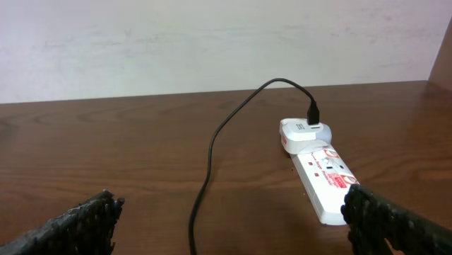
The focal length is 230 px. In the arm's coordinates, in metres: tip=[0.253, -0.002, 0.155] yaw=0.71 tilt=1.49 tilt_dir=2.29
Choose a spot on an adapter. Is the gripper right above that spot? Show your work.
Adapter: pixel (304, 133)
Where the gripper would land: below the picture
Error right in the picture ≈ 0.108 m
Error up in the picture ≈ 0.218 m
Picture right, in the arm's axes = (cos(yaw), sin(yaw)) = (cos(0.71), sin(0.71)) = (0.758, 0.652)
Picture up, in the arm's axes = (-sin(yaw), cos(yaw)) = (-0.652, 0.758)
Move = error right × picture right + error up × picture up = 0.108 × (0.758, 0.652) + 0.218 × (-0.652, 0.758) = (-0.060, 0.236) m
New position = tip + move = (0.253, -0.002) + (-0.060, 0.236) = (0.193, 0.234) m
Length of the move = √((-0.060)² + 0.236²) = 0.244 m
Lined up (within 0.02 m)? 0.244 ≥ 0.02, so no
